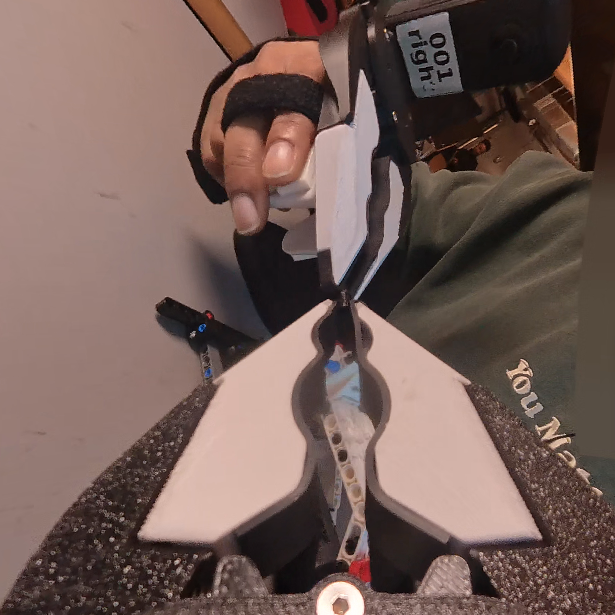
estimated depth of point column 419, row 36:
224mm.
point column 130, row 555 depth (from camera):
61mm.
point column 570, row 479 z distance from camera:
66mm.
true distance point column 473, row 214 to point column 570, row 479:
347mm.
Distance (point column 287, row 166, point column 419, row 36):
121mm.
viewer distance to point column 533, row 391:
256mm.
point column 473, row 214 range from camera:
374mm.
